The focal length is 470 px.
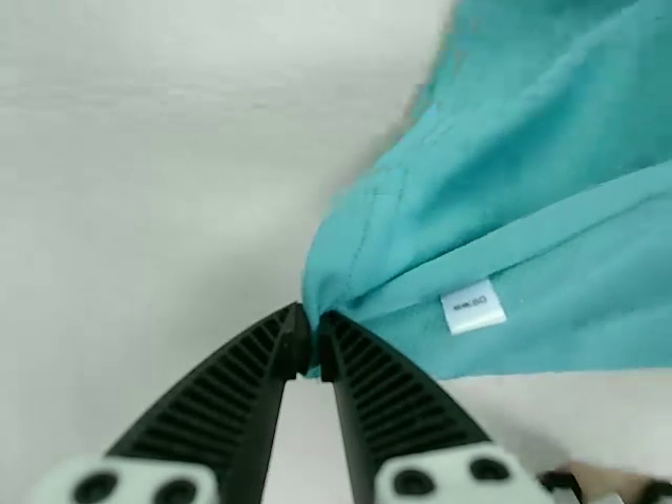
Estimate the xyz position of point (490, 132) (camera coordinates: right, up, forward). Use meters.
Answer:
(0.069, 0.053, 0.211)

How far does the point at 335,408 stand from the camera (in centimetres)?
27.9

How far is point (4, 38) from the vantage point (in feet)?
0.864

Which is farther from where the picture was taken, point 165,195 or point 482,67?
point 165,195

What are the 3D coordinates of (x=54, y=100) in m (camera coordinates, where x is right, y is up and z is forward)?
(-0.157, 0.085, 0.265)

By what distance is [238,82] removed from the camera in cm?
24.7

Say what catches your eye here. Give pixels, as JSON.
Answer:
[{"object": "teal shirt", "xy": [525, 210]}, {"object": "small white tag", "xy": [467, 307]}]

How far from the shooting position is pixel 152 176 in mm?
265

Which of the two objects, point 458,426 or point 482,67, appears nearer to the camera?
point 458,426

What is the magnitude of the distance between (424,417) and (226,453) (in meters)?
0.036

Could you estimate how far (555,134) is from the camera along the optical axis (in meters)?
0.216

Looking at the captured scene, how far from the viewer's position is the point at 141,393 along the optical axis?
0.296 meters

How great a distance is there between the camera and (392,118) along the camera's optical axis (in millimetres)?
239

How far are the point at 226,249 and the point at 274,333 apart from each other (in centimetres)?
15.4

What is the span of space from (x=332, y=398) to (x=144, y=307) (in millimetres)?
123

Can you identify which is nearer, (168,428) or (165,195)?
(168,428)

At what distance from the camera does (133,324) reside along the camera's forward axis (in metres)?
0.285

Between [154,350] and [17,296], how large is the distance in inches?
3.65
